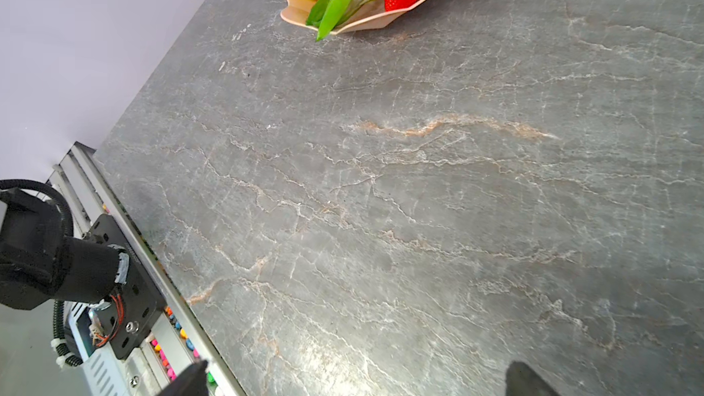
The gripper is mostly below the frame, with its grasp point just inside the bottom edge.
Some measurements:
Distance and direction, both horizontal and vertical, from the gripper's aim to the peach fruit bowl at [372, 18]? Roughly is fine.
Right by 1 in / up by 3 in.

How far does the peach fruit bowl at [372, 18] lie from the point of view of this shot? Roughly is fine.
About 11 in.

